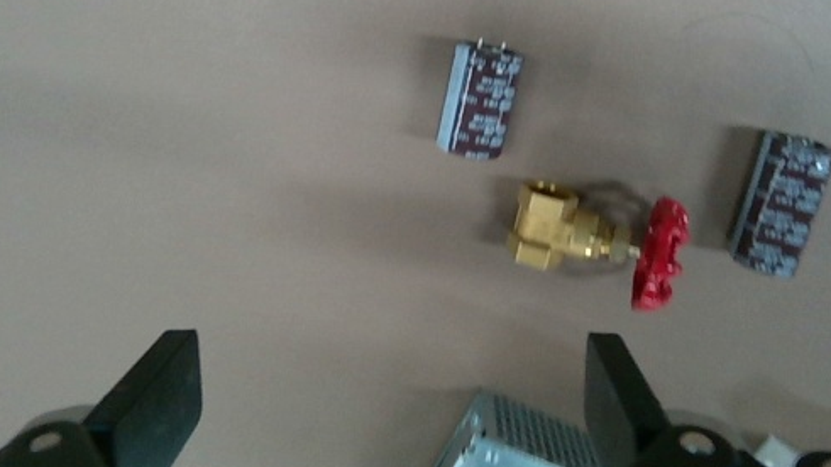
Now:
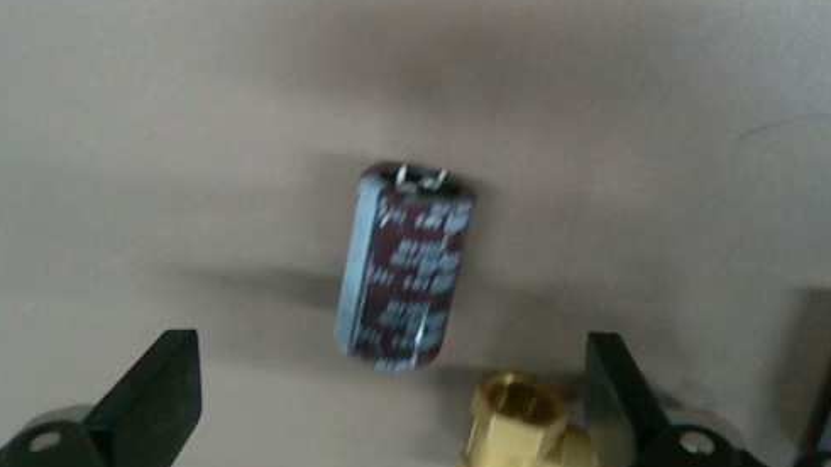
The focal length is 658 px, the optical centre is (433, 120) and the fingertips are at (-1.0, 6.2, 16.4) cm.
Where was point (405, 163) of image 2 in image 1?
[481, 38]
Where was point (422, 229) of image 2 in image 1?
[494, 70]
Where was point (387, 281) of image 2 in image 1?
[474, 102]
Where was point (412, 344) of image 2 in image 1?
[487, 142]
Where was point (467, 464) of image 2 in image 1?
[515, 233]
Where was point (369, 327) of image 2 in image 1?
[462, 131]
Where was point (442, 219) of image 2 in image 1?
[506, 65]
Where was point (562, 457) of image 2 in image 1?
[574, 221]
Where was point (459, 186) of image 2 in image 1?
[514, 52]
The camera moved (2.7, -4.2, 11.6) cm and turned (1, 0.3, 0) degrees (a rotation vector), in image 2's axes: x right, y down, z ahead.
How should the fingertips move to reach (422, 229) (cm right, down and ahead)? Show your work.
Same point in image 1: (494, 70)
Lens distortion: small
With the camera's turn undone = (494, 70) rotated by (-1, -0.3, 0) degrees = (490, 82)
Parallax in y = 82 - 229 = -147 px
Pixels from centre = 82 - 120 = -38 px
Depth = (focal length * move down - pixels from centre * move ahead) / parallax = (658 * (-4.2) - (-38) * 11.6) / (-147) = (-2763.6 - (-440.8)) / (-147) = -2322.8 / (-147) = 15.8 cm
Right of the camera = (x - centre x) * depth / focal length = (422 - 433) * 15.8 / 658 = -0.3 cm
Down from the camera = (y - centre y) * depth / focal length = (229 - 120) * 15.8 / 658 = 2.6 cm
From the fingertips = (right, down, depth) - fingertips = (-0.3, 2.6, 15.8) - (-1.0, 6.2, 16.4) = (0.7, -3.6, -0.6) cm
If I closed now, would that point be between the fingertips? no
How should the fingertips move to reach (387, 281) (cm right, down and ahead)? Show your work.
Same point in image 1: (474, 102)
Lens distortion: small
With the camera's turn undone = (474, 102) rotated by (-1, -0.3, 0) degrees = (471, 113)
Parallax in y = 113 - 281 = -168 px
Pixels from centre = 113 - 120 = -7 px
Depth = (focal length * move down - pixels from centre * move ahead) / parallax = (658 * (-4.2) - (-7) * 11.6) / (-168) = (-2763.6 - (-81.2)) / (-168) = -2682.4 / (-168) = 16.0 cm
Right of the camera = (x - centre x) * depth / focal length = (387 - 433) * 16.0 / 658 = -1.1 cm
Down from the camera = (y - centre y) * depth / focal length = (281 - 120) * 16.0 / 658 = 3.9 cm
From the fingertips = (right, down, depth) - fingertips = (-1.1, 3.9, 16.0) - (-1.0, 6.2, 16.4) = (-0.1, -2.3, -0.4) cm
If I closed now, would that point be between the fingertips? no
